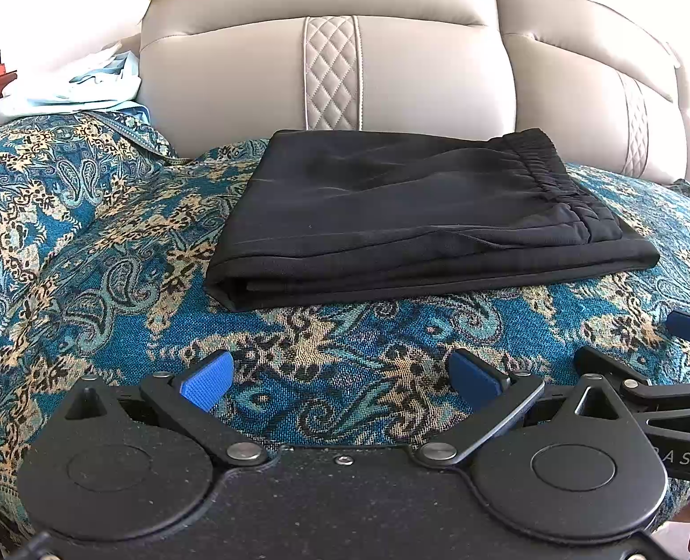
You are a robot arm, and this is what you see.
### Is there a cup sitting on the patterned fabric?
No, there is no cup on the patterned fabric.

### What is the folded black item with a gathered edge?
It looks like a folded pair of black pants or shorts with an elastic waistband.

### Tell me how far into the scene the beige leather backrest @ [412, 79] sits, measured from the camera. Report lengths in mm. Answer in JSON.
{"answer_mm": 442}

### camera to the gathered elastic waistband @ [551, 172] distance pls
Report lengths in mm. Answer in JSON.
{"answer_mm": 247}

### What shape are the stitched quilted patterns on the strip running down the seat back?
The stitched patterns are diamond-shaped.

